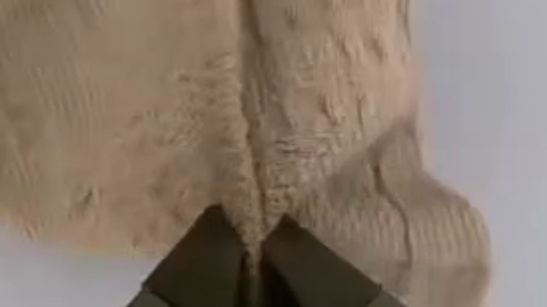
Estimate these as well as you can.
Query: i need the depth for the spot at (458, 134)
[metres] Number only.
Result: 0.154
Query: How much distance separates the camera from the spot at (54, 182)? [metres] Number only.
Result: 0.128
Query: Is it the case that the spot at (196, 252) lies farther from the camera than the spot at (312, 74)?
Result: no
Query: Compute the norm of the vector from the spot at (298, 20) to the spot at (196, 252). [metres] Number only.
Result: 0.049
